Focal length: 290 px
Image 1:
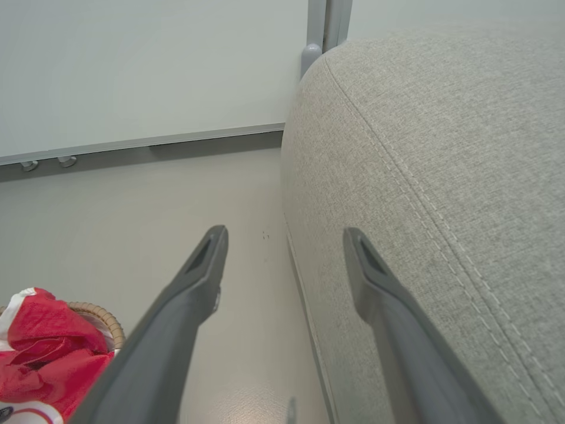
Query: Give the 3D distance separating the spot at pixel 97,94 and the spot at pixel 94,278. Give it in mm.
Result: Roughly 359 millimetres.
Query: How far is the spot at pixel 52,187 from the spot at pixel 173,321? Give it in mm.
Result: Roughly 789 millimetres.
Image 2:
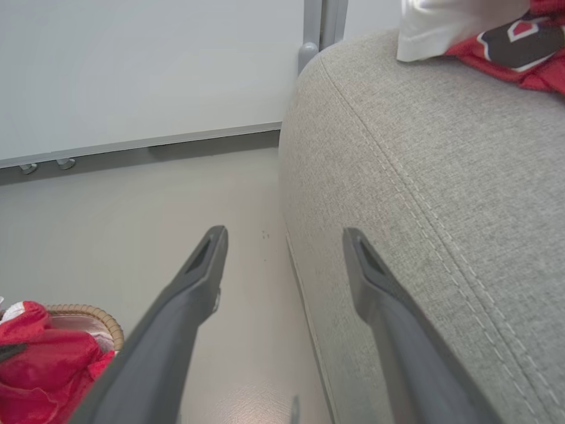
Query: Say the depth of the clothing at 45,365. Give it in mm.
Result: Roughly 250 millimetres.
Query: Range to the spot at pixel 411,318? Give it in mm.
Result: Roughly 66 millimetres.
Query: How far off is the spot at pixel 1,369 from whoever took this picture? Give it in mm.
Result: Roughly 229 millimetres.
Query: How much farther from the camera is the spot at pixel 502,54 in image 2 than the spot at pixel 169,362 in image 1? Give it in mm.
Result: 122 millimetres.
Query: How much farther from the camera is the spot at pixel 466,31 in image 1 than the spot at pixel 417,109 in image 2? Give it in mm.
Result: 67 millimetres.
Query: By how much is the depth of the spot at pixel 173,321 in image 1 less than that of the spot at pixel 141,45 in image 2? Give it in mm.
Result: 452 millimetres.
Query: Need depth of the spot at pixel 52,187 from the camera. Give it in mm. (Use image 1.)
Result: Roughly 658 millimetres.
